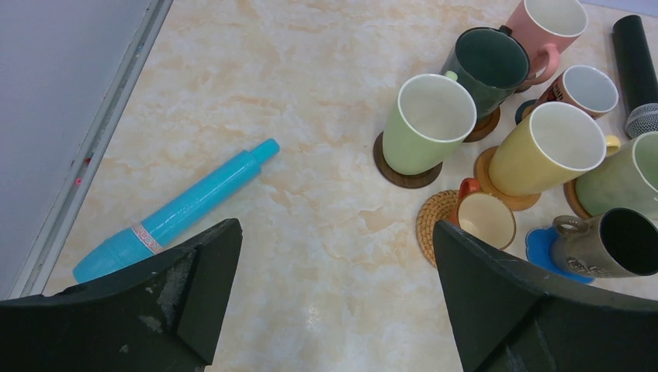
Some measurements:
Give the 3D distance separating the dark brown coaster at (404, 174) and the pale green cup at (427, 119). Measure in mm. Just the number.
71
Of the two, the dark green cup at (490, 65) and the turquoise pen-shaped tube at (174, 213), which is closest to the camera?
turquoise pen-shaped tube
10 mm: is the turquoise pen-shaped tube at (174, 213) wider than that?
Yep.
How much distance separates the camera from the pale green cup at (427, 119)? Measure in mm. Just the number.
387
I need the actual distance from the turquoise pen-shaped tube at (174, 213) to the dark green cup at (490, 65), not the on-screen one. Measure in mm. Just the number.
409
